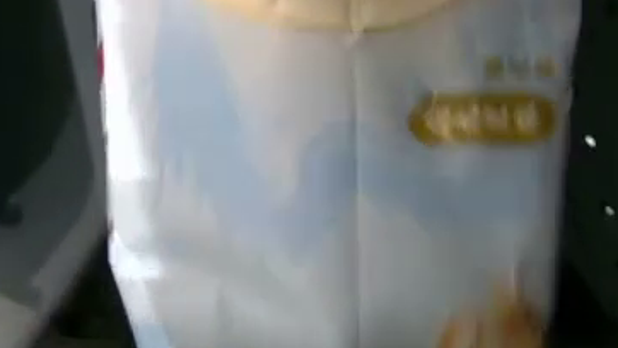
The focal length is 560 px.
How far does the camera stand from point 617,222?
21.6 centimetres

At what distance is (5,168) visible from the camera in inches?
5.85

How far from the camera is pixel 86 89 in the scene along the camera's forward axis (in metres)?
0.159

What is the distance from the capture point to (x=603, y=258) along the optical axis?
0.222 meters

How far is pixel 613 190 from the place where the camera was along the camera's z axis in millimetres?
215

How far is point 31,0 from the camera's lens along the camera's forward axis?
6.23 inches

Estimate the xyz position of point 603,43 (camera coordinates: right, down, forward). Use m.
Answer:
(0.105, -0.047, 0.211)

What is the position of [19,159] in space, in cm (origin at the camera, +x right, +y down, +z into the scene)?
(-8.0, -0.4, 15.0)

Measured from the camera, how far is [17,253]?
14.5cm

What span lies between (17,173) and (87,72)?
0.035m

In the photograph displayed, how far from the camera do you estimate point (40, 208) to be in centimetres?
14.9

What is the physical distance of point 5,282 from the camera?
14.3 cm

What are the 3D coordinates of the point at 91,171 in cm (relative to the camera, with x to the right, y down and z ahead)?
(-6.2, -0.1, 15.5)
